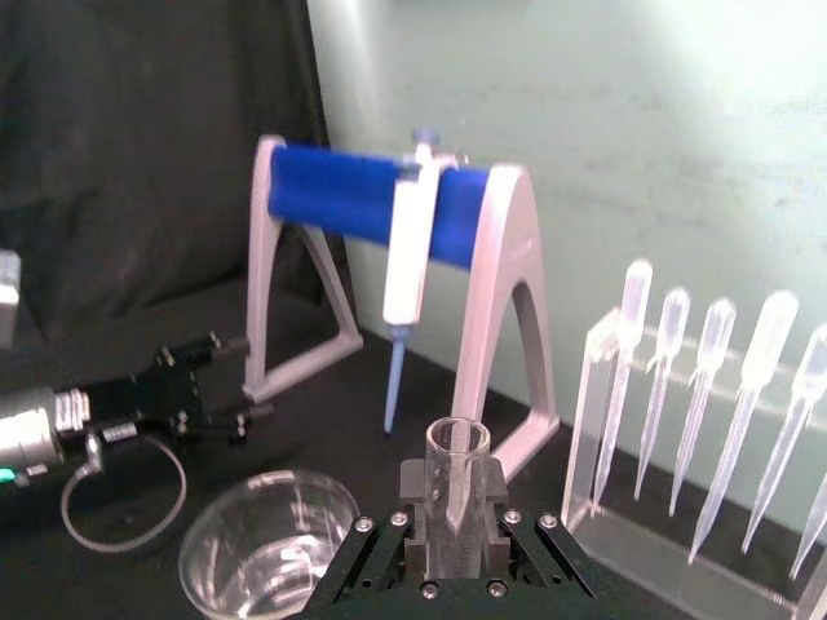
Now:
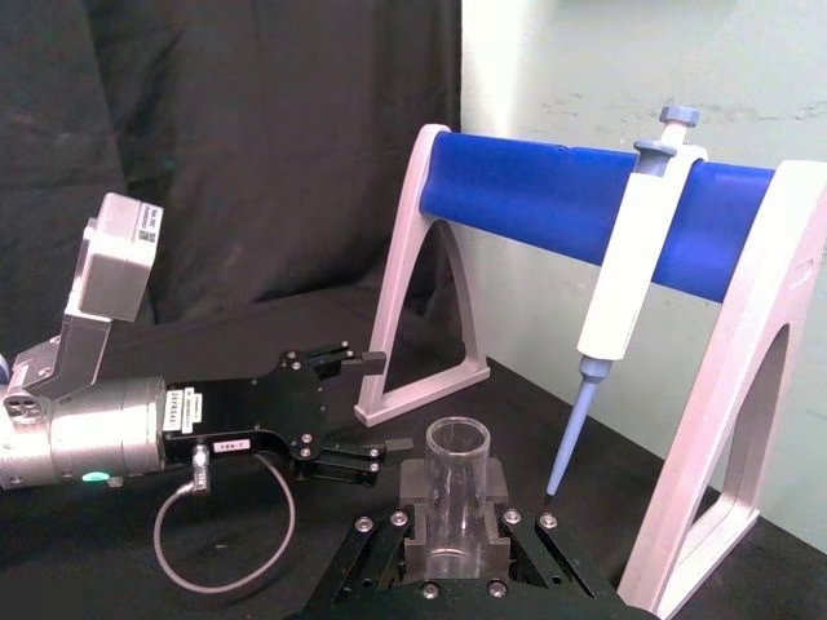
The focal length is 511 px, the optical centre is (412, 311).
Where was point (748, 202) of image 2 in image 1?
[477, 197]
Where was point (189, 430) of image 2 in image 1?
[79, 426]
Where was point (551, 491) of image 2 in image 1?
[387, 430]
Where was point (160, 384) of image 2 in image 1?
[48, 392]
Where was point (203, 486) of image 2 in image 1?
[98, 468]
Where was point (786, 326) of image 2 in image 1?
[522, 281]
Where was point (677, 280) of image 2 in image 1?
[448, 256]
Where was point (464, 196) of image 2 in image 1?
[300, 200]
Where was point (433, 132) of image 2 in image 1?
[269, 148]
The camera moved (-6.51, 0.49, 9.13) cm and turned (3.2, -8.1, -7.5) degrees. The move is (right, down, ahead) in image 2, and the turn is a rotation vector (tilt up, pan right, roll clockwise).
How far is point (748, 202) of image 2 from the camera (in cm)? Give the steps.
Match in image 1: (477, 197)
Lens distortion: small
Without the rotation = (477, 197) rotated by (-3.2, 8.1, 7.5) degrees = (564, 238)
Disparity in x = 564 - 748 = -184 px
Pixels from centre = 564 - 412 = 152 px
Depth = (focal length × move right - pixels from centre × move ahead) / disparity = (511 × (-6.51) - 152 × 9.13) / (-184) = (-3326.61 - 1387.76) / (-184) = -4714.37 / (-184) = 25.6 cm
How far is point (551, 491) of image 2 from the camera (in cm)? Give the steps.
Match in image 1: (387, 430)
Lens distortion: small
Without the rotation = (387, 430) rotated by (-3.2, 8.1, 7.5) degrees = (442, 461)
Disparity in x = 442 - 551 = -109 px
Pixels from centre = 442 - 412 = 30 px
Depth = (focal length × move right - pixels from centre × move ahead) / disparity = (511 × (-6.51) - 30 × 9.13) / (-109) = (-3326.61 - 273.9) / (-109) = -3600.51 / (-109) = 33.0 cm
